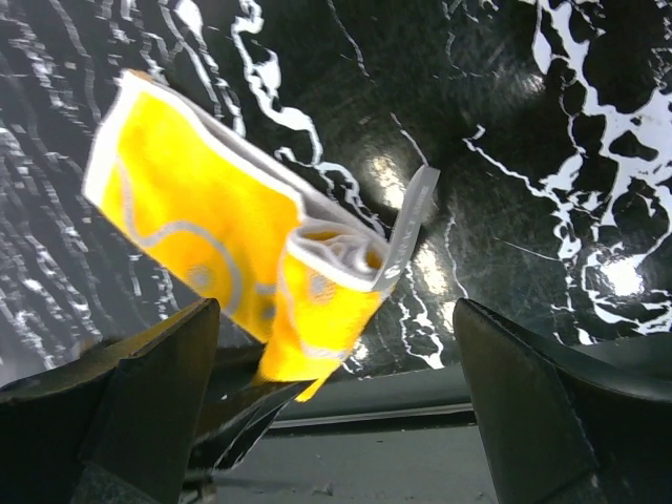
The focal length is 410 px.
Estimate how far from the lens the surface at column 521, row 210 is. Spell it out.
One hundred ninety-nine millimetres.
Which is at a greater distance from the camera, the surface at column 104, row 205 or the surface at column 95, row 484?
The surface at column 104, row 205.
Do you think the surface at column 99, row 460 or the surface at column 534, row 297 is closer to the camera?
The surface at column 99, row 460.
